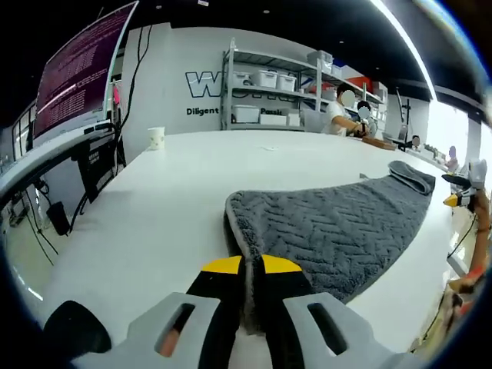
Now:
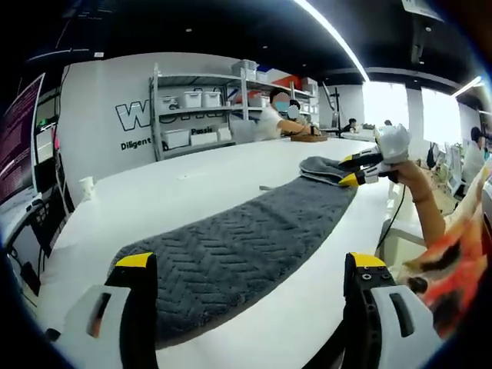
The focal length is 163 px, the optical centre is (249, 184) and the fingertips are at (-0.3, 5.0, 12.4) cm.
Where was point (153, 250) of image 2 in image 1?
[282, 207]
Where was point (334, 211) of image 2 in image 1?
[423, 210]
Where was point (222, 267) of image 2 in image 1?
[362, 233]
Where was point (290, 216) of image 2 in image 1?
[397, 204]
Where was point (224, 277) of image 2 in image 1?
[366, 241]
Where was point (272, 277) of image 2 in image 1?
[399, 247]
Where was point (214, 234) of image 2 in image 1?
[343, 203]
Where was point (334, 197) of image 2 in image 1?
[420, 200]
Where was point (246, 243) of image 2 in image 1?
[373, 216]
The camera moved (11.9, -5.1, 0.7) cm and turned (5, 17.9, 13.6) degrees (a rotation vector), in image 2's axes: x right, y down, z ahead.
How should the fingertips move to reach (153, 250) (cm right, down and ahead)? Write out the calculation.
Same point in image 1: (282, 207)
Lens distortion: too large to triangulate
Depth ≈ 18.6 cm
Right of the camera ≈ -13.4 cm
Down from the camera ≈ 9.3 cm
From the fingertips = (right, down, depth) − fingertips = (-13.4, 9.3, 18.6) − (-0.3, 5.0, 12.4) = (-13.1, 4.3, 6.2) cm
Between the fingers? no
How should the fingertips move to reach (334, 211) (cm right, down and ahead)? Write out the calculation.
Same point in image 1: (423, 210)
Lens distortion: too large to triangulate
Depth ≈ 25.4 cm
Right of the camera ≈ 14.7 cm
Down from the camera ≈ 4.8 cm
From the fingertips = (right, down, depth) − fingertips = (14.7, 4.8, 25.4) − (-0.3, 5.0, 12.4) = (15.0, -0.2, 13.0) cm
Between the fingers? no
